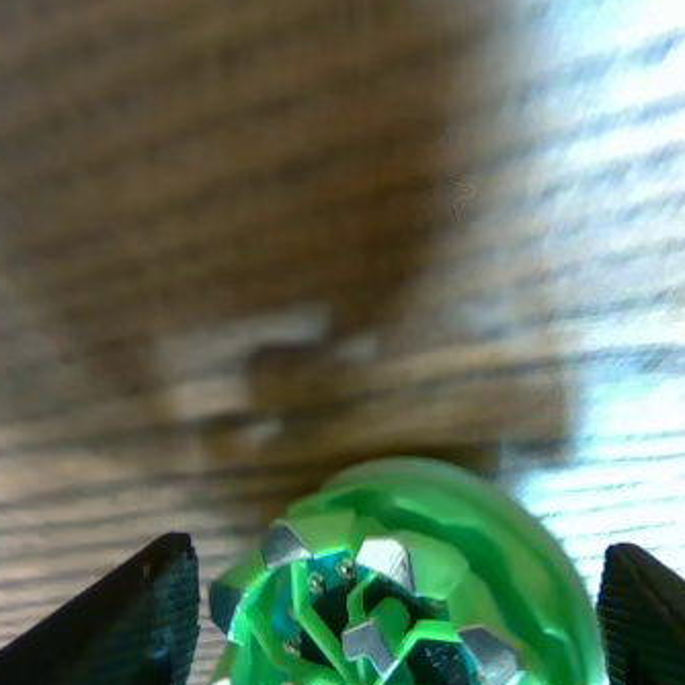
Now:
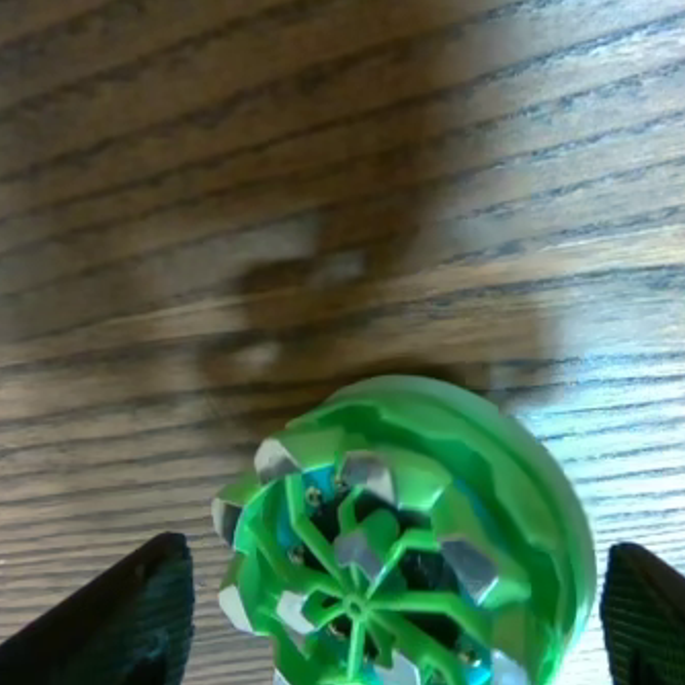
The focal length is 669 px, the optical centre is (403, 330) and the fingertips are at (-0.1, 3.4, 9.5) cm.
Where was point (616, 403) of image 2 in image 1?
[612, 481]
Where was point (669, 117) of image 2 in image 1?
[653, 208]
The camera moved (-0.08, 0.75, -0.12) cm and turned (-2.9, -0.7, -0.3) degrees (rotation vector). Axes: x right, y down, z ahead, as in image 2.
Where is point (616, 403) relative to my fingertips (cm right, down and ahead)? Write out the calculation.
Same point in image 1: (612, 481)
Lens distortion: small
Without the rotation = (612, 481) rotated by (2.9, 0.7, 0.3) degrees = (618, 447)
Shift in y = 447 − 403 = 44 px
Pixels from centre = 447 − 330 = 117 px
Depth = (focal length × move down − pixels from centre × move ahead) ÷ shift = (669 × 0.75 − 117 × (-0.12)) ÷ 44 = (501.75 − (-14.04)) ÷ 44 = 515.79 ÷ 44 = 11.7 cm
Right of the camera = (x − centre x) × depth ÷ focal length = (616 − 403) × 11.7 ÷ 669 = 3.7 cm
Down from the camera = (y − centre y) × depth ÷ focal length = (403 − 330) × 11.7 ÷ 669 = 1.3 cm
Offset = (right, down, depth) − fingertips = (3.7, 1.3, 11.7) − (-0.1, 3.4, 9.5) = (3.8, -2.1, 2.2) cm
If I closed now, would that point be between the fingertips? no
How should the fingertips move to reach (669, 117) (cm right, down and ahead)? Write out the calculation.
Same point in image 1: (653, 208)
Lens distortion: small
Without the rotation = (653, 208) rotated by (2.9, 0.7, 0.3) degrees = (666, 173)
Shift in y = 173 − 117 = 56 px
Pixels from centre = 173 − 330 = -157 px
Depth = (focal length × move down − pixels from centre × move ahead) ÷ shift = (669 × 0.75 − (-157) × (-0.12)) ÷ 56 = (501.75 − 18.84) ÷ 56 = 482.91 ÷ 56 = 8.6 cm
Right of the camera = (x − centre x) × depth ÷ focal length = (669 − 403) × 8.6 ÷ 669 = 3.4 cm
Down from the camera = (y − centre y) × depth ÷ focal length = (117 − 330) × 8.6 ÷ 669 = -2.7 cm
Offset = (right, down, depth) − fingertips = (3.4, -2.7, 8.6) − (-0.1, 3.4, 9.5) = (3.5, -6.1, -0.9) cm
If I closed now, would that point be between the fingertips? no
